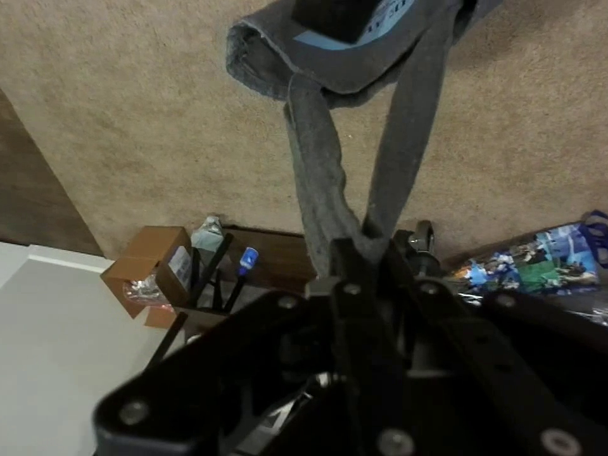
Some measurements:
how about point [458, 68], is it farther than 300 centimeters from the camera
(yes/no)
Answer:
no
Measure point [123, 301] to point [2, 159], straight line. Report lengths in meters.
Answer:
About 0.807 meters apart.
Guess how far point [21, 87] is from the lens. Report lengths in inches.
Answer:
Looks like 61.1 inches.
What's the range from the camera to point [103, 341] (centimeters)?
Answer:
About 191.9 centimeters.
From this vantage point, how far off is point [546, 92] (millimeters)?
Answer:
1030 millimeters or so.
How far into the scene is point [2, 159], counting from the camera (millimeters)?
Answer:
I'd estimate 1916 millimeters.
